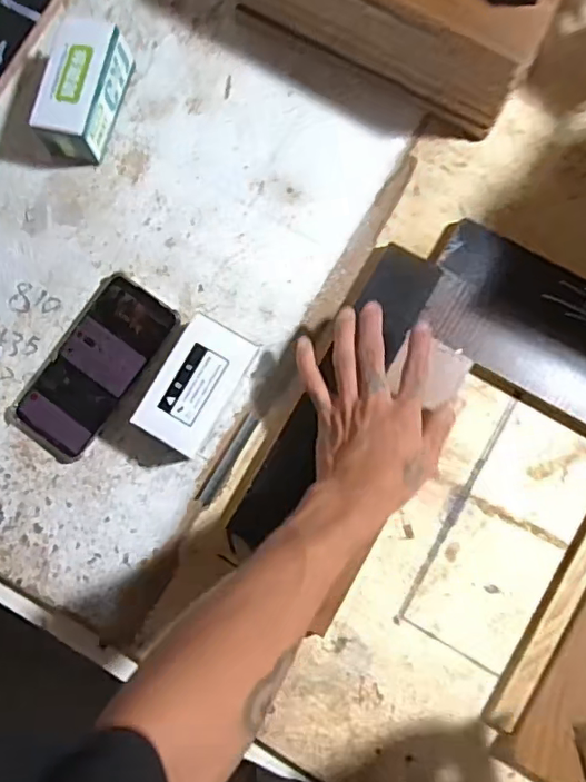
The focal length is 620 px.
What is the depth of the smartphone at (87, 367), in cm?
56.5
